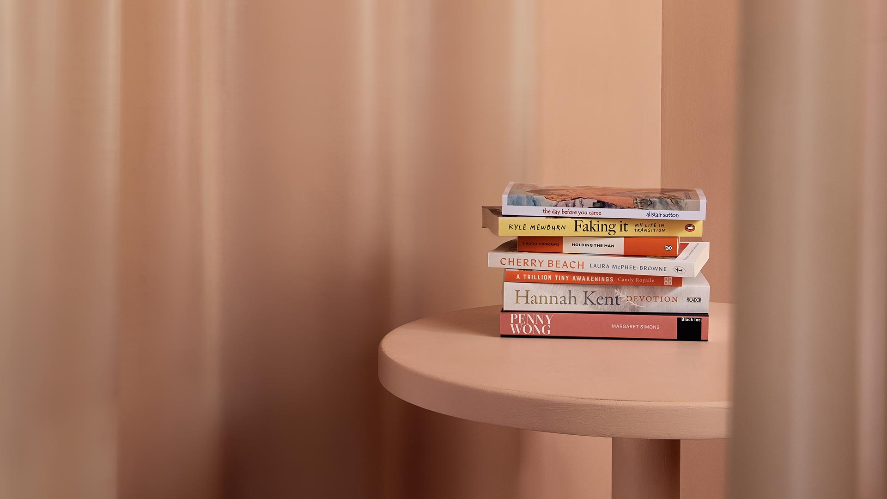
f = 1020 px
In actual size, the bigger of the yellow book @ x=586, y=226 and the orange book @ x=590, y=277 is the yellow book.
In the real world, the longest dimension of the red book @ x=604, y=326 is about 0.231 m.
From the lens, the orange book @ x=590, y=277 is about 1.131 m away.
